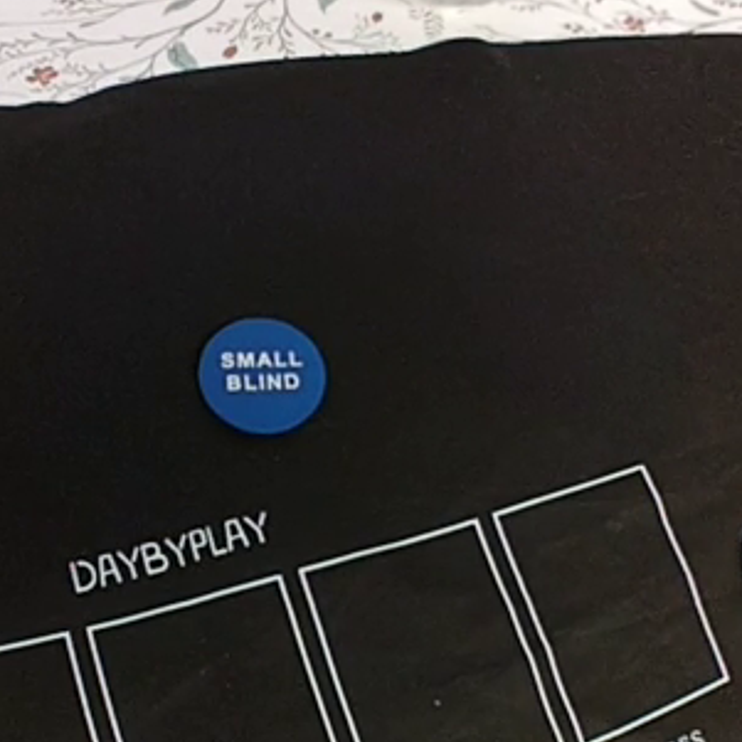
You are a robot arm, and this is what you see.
**Not the pixel distance, the real one: how far is the floral cloth at (53, 38) from the blue small-blind disc at (262, 371)? Round it. Reply in plain English.**
Just about 22 cm.

**distance camera the floral cloth at (53, 38)
Round it. Reply in plain English.**
39 cm.

**Does the width of the blue small-blind disc at (262, 371) exceed 9 cm? (yes/no)**
No

